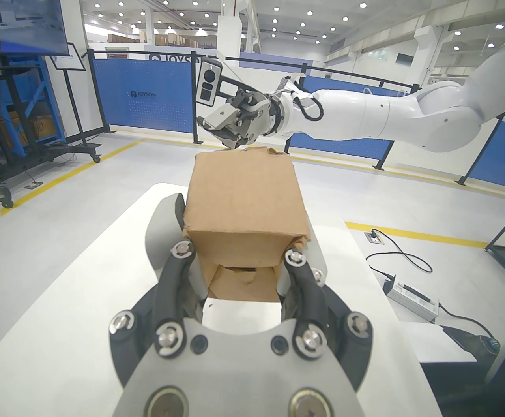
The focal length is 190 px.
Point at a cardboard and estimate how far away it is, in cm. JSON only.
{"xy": [244, 213], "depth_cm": 10.1}
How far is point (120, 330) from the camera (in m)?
0.06
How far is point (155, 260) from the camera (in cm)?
9.7
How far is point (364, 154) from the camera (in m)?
2.80
